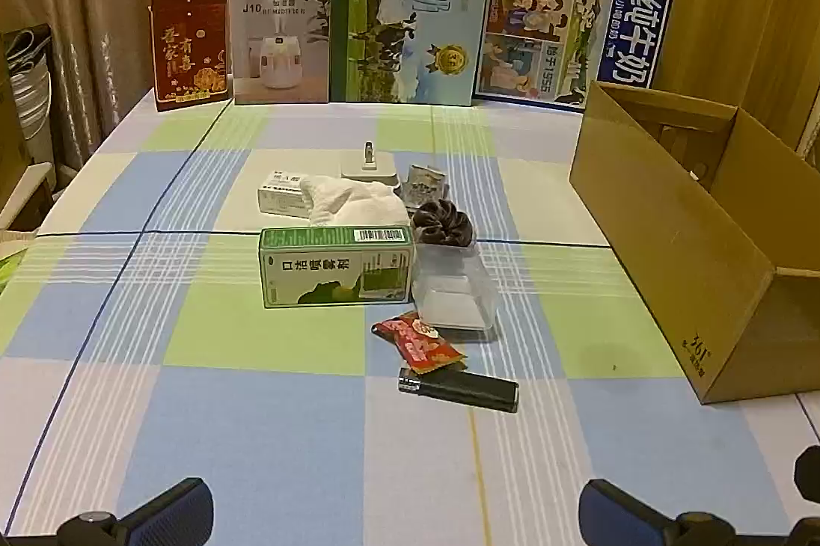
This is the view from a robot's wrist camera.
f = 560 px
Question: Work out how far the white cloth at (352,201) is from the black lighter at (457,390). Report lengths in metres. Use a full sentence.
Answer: The segment joining the white cloth at (352,201) and the black lighter at (457,390) has a length of 0.188 metres.

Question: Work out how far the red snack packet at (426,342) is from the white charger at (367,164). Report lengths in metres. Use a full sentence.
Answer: The segment joining the red snack packet at (426,342) and the white charger at (367,164) has a length of 0.241 metres.

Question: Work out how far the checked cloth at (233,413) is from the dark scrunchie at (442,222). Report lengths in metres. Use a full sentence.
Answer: The segment joining the checked cloth at (233,413) and the dark scrunchie at (442,222) has a length of 0.242 metres.

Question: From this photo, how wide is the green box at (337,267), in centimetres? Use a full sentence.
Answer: Width-wise, the green box at (337,267) comes in at 6.0 centimetres.

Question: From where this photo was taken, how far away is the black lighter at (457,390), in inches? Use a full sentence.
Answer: From where the picture was taken, the black lighter at (457,390) is about 14.5 inches away.

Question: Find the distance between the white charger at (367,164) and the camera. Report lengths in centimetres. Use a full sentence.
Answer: The white charger at (367,164) is at a depth of 54.1 centimetres.

